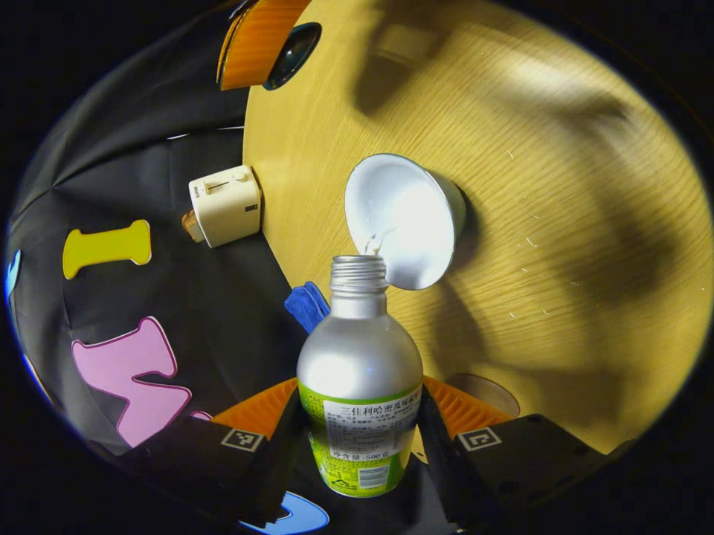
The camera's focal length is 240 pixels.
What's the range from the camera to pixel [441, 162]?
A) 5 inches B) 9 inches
A) 5 inches
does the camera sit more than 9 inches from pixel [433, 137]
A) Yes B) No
B) No
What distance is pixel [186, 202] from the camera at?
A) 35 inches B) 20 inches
B) 20 inches
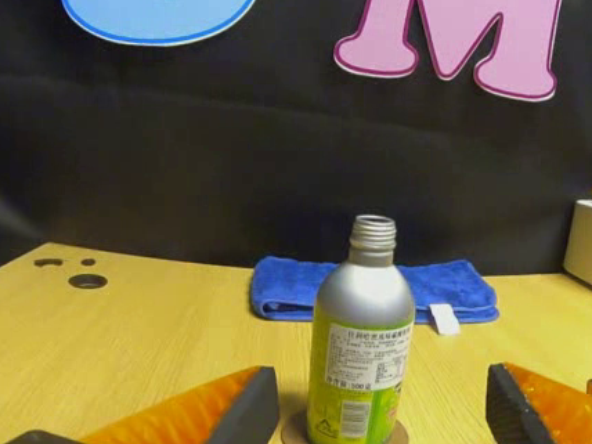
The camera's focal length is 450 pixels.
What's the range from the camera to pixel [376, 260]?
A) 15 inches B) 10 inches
B) 10 inches
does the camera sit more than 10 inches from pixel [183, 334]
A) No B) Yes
B) Yes
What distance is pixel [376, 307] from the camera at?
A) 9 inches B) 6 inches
A) 9 inches
